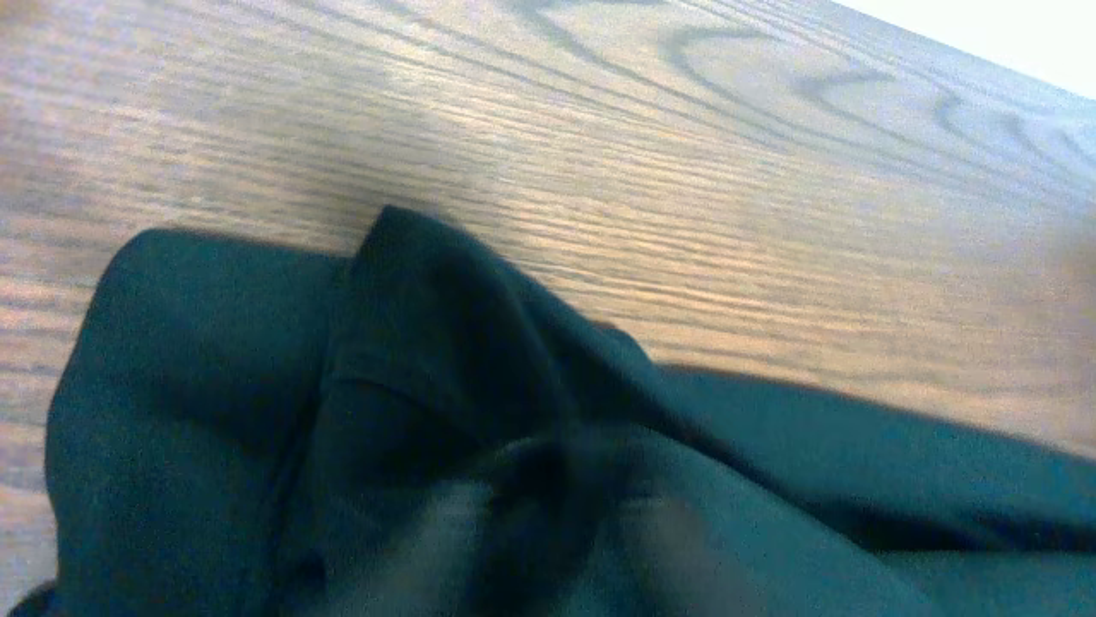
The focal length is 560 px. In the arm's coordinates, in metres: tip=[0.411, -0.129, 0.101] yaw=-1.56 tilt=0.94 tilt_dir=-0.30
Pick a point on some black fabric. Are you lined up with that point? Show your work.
Black fabric: pixel (360, 437)
Going straight down, the gripper lands at: (423, 529)
Gap right in the picture ≈ -0.026 m
Gap up in the picture ≈ 0.027 m
Picture right, in the arm's axes = (cos(yaw), sin(yaw)) = (cos(-1.56), sin(-1.56)) = (0.011, -1.000)
Picture up, in the arm's axes = (-sin(yaw), cos(yaw)) = (1.000, 0.011)
Move = gap right × picture right + gap up × picture up = -0.026 × (0.011, -1.000) + 0.027 × (1.000, 0.011) = (0.027, 0.026) m
New position = tip + move = (0.411, -0.129) + (0.027, 0.026) = (0.438, -0.103) m
Distance to move = √(0.027² + 0.026²) = 0.037 m
Lined up (within 0.02 m)? 0.037 ≥ 0.02, so no
